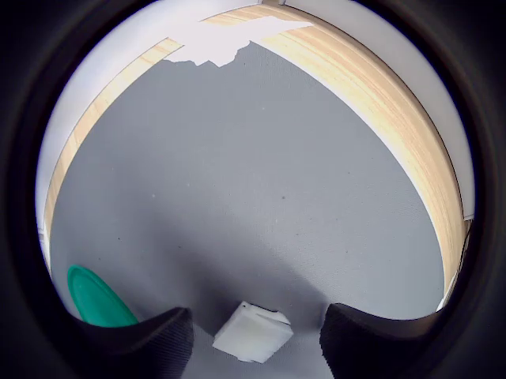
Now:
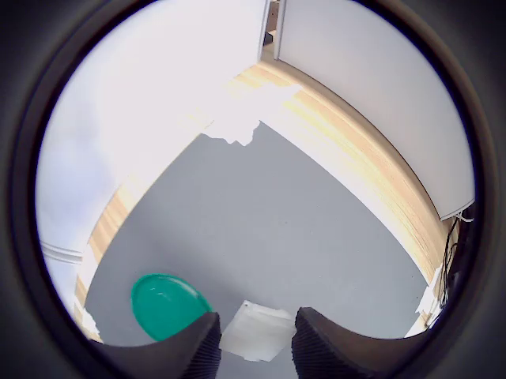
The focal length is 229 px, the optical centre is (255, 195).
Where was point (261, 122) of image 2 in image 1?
[251, 42]
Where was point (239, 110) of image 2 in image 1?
[223, 34]
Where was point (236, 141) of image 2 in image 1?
[208, 62]
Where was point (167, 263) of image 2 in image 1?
[89, 252]
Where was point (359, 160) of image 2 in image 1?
[398, 117]
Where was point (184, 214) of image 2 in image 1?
[110, 174]
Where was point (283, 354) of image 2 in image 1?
out of view
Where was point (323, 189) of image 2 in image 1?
[355, 146]
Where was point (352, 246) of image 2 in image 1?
[392, 253]
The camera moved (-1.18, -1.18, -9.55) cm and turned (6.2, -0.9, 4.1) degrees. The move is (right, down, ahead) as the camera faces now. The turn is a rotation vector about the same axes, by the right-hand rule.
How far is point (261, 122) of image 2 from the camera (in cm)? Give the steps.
Match in image 1: (251, 42)
Lens distortion: too large to triangulate
Depth ≈ 21.1 cm
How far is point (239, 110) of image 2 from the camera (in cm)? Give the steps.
Match in image 1: (223, 34)
Lens distortion: too large to triangulate
Depth ≈ 21.4 cm
